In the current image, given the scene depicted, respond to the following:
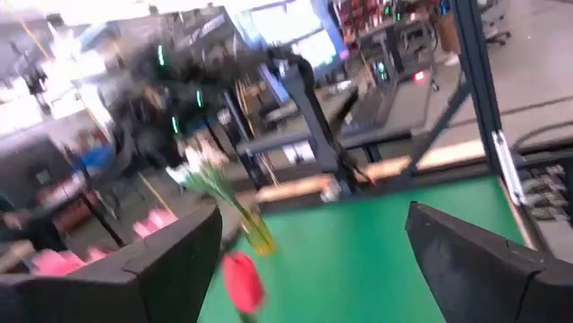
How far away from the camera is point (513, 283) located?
0.062 metres

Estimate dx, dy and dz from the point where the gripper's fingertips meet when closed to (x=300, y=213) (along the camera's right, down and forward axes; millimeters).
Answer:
(24, 133, 779)

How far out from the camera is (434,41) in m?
4.228

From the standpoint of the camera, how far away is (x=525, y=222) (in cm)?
51.8

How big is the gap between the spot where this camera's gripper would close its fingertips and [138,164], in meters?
0.399

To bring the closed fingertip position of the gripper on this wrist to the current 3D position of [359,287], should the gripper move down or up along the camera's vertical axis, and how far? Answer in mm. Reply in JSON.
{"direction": "down", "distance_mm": 219}

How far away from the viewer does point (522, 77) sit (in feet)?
9.555

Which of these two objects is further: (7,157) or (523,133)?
(7,157)

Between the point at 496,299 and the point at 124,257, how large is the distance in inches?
3.36

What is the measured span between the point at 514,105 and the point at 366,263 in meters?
2.745

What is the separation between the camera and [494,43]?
4.108 meters

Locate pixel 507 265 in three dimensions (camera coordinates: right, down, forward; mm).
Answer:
(48, 22, 63)

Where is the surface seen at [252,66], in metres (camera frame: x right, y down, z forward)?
(-0.076, -0.198, 0.589)

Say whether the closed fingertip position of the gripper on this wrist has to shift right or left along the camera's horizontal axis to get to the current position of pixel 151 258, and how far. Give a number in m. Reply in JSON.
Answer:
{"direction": "left", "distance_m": 0.041}

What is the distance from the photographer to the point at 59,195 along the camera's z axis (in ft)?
9.630

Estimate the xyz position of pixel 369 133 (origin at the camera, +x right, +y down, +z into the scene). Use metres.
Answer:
(0.281, -0.108, 1.016)

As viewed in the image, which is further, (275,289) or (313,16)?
(313,16)

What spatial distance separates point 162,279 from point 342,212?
76.2 centimetres

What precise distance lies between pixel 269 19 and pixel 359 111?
20.28 inches

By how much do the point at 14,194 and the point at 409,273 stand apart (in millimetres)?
3381

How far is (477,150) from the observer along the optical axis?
744 mm

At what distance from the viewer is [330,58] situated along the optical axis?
140.0 cm

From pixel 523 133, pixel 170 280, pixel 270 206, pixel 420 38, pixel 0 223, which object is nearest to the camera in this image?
pixel 170 280

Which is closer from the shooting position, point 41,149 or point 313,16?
point 313,16

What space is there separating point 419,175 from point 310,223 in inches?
12.58

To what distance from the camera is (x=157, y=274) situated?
0.065 meters

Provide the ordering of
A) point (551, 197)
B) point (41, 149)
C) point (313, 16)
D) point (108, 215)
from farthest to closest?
1. point (108, 215)
2. point (41, 149)
3. point (313, 16)
4. point (551, 197)
